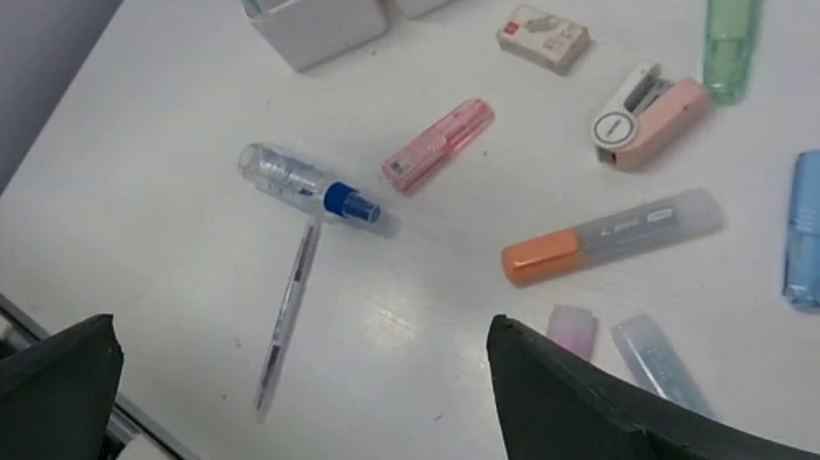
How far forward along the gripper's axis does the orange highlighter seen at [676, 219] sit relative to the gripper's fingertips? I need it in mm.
about 161 mm
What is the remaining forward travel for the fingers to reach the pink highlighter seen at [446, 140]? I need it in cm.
about 26.4 cm
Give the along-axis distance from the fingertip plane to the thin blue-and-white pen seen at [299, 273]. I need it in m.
about 0.208 m
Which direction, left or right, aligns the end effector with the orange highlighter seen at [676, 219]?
right
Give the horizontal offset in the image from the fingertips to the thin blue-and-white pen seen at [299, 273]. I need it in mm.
left 15 mm
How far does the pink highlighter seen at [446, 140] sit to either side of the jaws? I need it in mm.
right 86 mm
